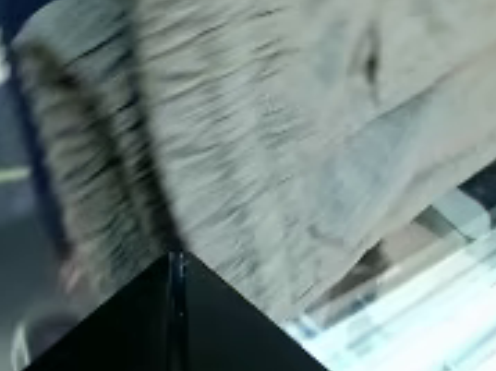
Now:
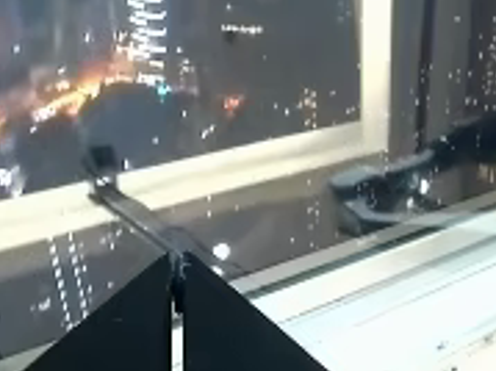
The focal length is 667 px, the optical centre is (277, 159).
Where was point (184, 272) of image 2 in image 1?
on the gripper
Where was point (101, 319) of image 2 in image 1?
on the gripper
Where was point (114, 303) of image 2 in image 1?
on the gripper
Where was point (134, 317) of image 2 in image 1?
on the gripper
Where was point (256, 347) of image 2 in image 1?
on the gripper
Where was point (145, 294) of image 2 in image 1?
on the gripper
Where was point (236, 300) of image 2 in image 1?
on the gripper
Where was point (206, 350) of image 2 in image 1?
on the gripper
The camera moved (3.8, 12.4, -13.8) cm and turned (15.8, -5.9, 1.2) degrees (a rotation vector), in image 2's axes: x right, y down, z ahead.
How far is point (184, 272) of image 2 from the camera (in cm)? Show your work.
In image 1: it moves with the camera, so can't triangulate
Estimated depth: about 14.6 cm
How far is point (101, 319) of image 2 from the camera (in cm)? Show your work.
In image 1: it moves with the camera, so can't triangulate
Estimated depth: about 12.0 cm
